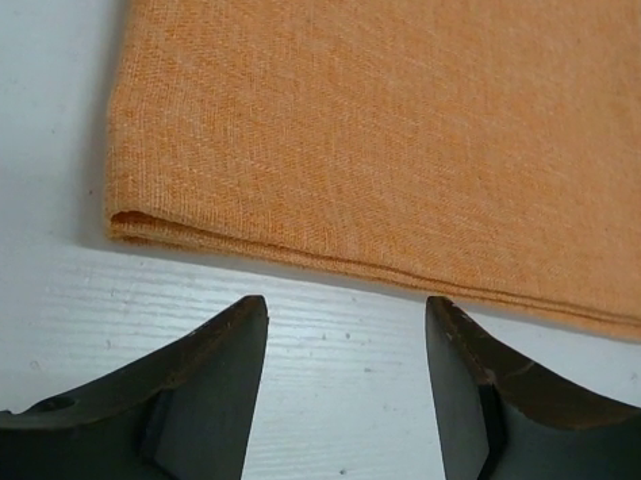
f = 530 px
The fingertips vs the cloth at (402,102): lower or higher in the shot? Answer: Lower.
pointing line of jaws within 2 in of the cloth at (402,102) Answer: No.
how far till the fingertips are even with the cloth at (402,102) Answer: 18.5 cm.
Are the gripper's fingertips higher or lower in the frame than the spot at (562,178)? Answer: Lower.
